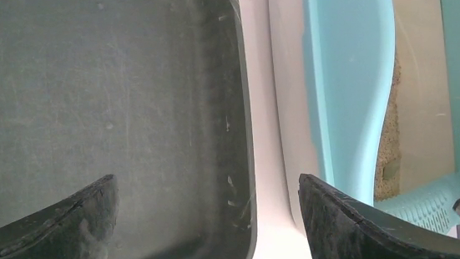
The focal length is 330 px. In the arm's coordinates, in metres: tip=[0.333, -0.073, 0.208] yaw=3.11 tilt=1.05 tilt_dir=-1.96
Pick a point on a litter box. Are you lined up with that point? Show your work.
Litter box: at (333, 33)
Spot straight below the gripper: (105, 174)
Offset right in the picture ≈ 0.206 m
Offset up in the picture ≈ 0.145 m
Picture right, in the arm's axes = (cos(yaw), sin(yaw)) = (cos(3.11), sin(3.11)) = (-1.000, 0.032)
Picture up, in the arm's axes = (-sin(yaw), cos(yaw)) = (-0.032, -1.000)
Move = offset right × picture right + offset up × picture up = 0.206 × (-1.000, 0.032) + 0.145 × (-0.032, -1.000) = (-0.211, -0.138) m
Target = tip + move = (0.333, -0.073) + (-0.211, -0.138) = (0.122, -0.211) m
Length of the move = √((-0.211)² + (-0.138)²) = 0.252 m
Lined up (within 0.02 m)? 0.252 ≥ 0.02, so no
